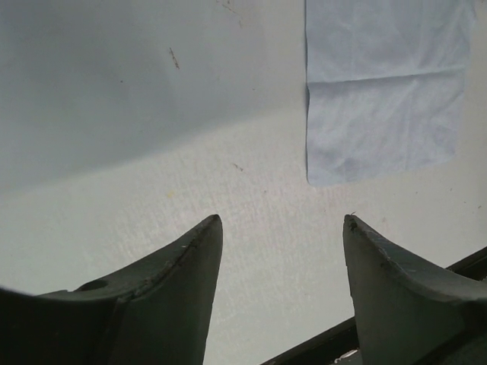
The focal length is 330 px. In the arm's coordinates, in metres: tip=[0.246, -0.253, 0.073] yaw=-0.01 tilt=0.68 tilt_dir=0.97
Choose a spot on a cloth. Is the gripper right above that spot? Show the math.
Cloth: at (387, 46)
Going straight down, the gripper lands at: (239, 181)
Error right in the image: about 0.105 m
Error up in the image: about 0.082 m
Image right, in the arm's axes = (cos(yaw), sin(yaw)) = (cos(-0.01), sin(-0.01)) = (1.000, -0.010)
Image up, in the arm's axes = (-sin(yaw), cos(yaw)) = (0.010, 1.000)
Move = error right * image right + error up * image up = 0.105 * (1.000, -0.010) + 0.082 * (0.010, 1.000) = (0.106, 0.081) m
New position = tip + move = (0.246, -0.253) + (0.106, 0.081) = (0.352, -0.172) m
Distance to move = sqrt(0.106^2 + 0.081^2) = 0.133 m
Lined up (within 0.02 m)? 0.133 >= 0.02, so no
